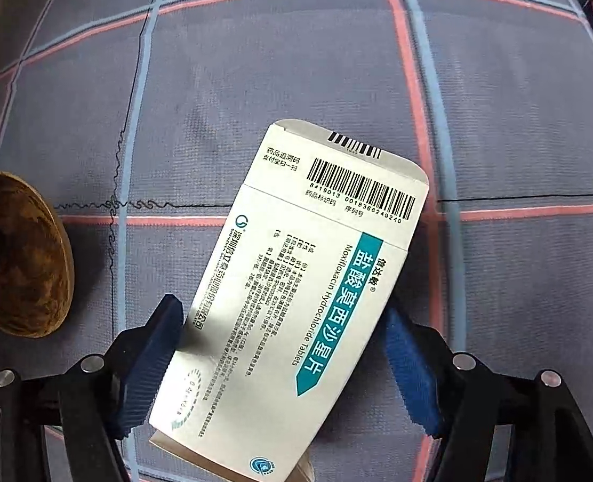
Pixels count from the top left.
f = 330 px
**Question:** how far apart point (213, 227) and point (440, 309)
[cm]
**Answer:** 12.0 cm.

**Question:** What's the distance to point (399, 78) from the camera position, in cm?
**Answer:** 15.9 cm.

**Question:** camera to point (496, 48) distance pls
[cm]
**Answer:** 15.2 cm.

